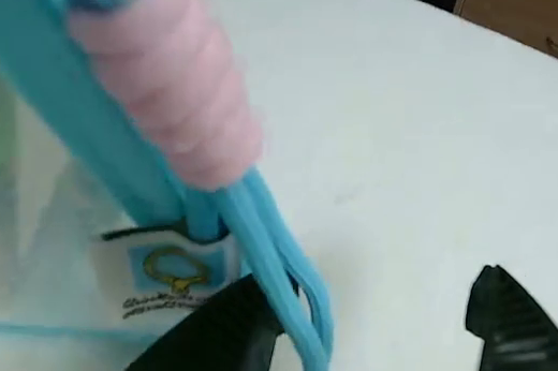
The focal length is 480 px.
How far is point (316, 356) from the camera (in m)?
0.123
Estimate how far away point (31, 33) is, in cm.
7.9
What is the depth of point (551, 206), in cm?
23.6
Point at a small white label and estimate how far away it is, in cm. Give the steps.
Pixel: (158, 275)
Edges: (98, 279), (236, 279)
Size in pixels = 236 - 98 = 138 px
True size ≈ 3.6 cm
Depth = focal length * true size / size in pixels = 480 * 3.6 / 138 = 12.5 cm
